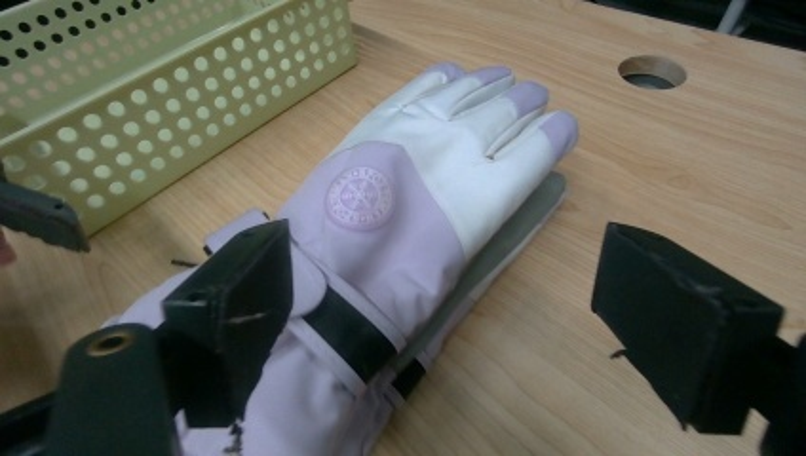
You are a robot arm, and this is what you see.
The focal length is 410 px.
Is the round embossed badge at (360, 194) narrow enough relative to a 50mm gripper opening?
Yes.
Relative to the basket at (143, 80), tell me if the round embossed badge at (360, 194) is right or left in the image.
Right.
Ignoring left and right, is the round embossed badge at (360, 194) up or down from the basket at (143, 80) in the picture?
Down.
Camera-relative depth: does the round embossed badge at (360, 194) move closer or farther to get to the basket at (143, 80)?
Farther.
